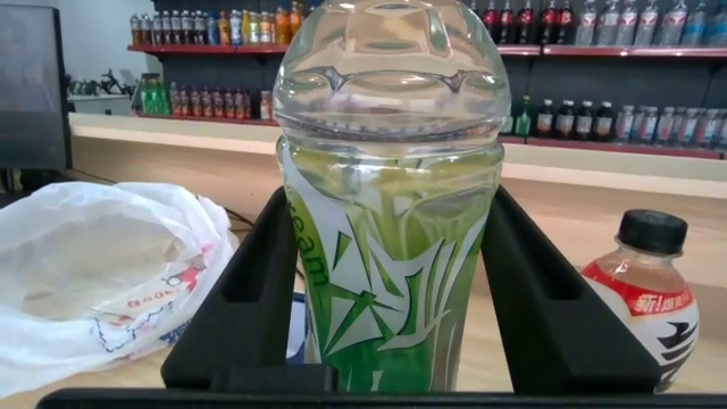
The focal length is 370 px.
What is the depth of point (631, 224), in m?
0.214
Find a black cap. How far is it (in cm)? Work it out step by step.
Pixel: (652, 231)
Edges: (647, 251), (657, 211)
Apparent size = sqrt((657 - 647)^2 + (251 - 211)^2) = 41 px
Real size ≈ 2.4 cm
Depth = focal length * real size / apparent size = 370 * 2.4 / 41 = 21.7 cm
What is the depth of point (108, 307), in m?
0.473
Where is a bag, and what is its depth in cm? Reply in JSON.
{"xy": [117, 250], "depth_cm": 57.3}
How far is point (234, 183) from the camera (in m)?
0.761
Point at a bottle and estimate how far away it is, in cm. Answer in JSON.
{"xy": [632, 276], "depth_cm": 21.4}
